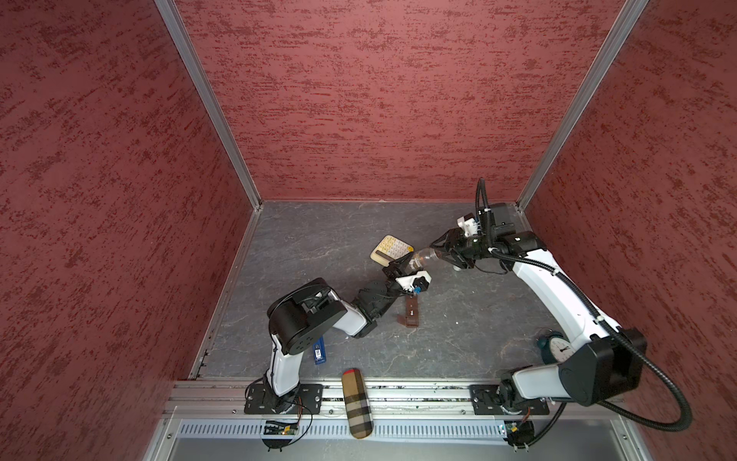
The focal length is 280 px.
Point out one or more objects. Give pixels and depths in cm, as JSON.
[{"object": "plaid glasses case", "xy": [357, 401], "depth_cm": 72.6}, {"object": "aluminium front rail", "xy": [356, 421], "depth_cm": 70.5}]
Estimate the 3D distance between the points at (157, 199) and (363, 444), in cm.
81.2
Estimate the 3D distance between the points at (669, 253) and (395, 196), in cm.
87.4
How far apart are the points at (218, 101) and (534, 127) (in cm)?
109.3
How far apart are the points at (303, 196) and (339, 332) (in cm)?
64.3
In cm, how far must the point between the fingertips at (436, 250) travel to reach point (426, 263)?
4.8
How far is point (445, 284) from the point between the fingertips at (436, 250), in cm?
24.2
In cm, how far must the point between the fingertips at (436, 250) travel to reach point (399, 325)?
28.0
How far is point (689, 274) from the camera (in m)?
0.601
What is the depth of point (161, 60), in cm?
72.4
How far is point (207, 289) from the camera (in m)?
0.930
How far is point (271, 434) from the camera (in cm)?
73.3
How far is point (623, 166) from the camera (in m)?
0.762
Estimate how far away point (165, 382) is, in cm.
74.8
